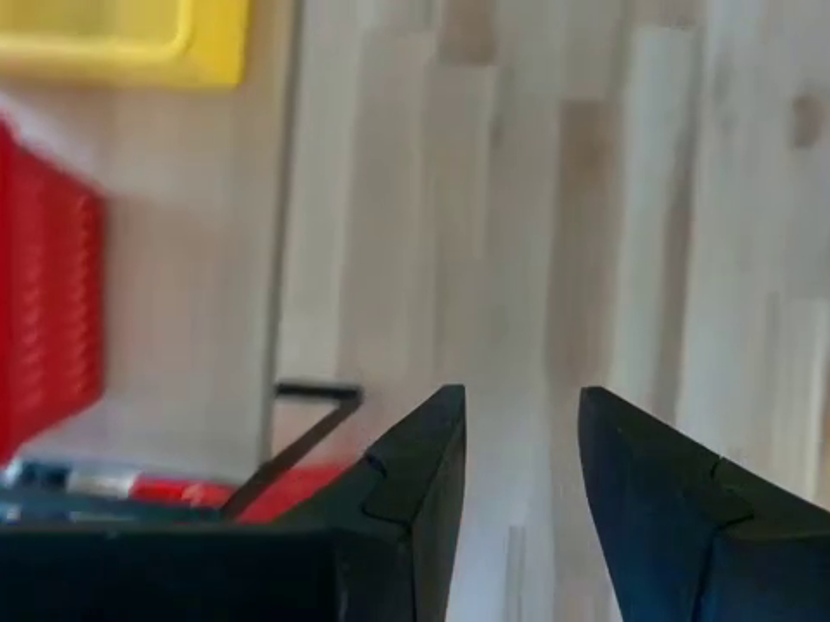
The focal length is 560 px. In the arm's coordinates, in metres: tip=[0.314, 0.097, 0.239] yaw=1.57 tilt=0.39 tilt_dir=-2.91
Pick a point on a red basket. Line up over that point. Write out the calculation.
Red basket: at (2, 294)
Spot straight below the gripper: (536, 356)
Error right in the picture: about -0.161 m
Error up in the picture: about 0.028 m
Picture right, in the arm's axes = (cos(yaw), sin(yaw)) = (cos(1.57), sin(1.57)) = (0.001, 1.000)
Picture up, in the arm's axes = (-sin(yaw), cos(yaw)) = (-1.000, 0.001)
Move = error right * picture right + error up * picture up = -0.161 * (0.001, 1.000) + 0.028 * (-1.000, 0.001) = (-0.028, -0.161) m
New position = tip + move = (0.314, 0.097) + (-0.028, -0.161) = (0.286, -0.064) m
Length of the move = sqrt((-0.028)^2 + (-0.161)^2) = 0.163 m
Lined up before moving (within 0.02 m)? 0.163 >= 0.02, so no
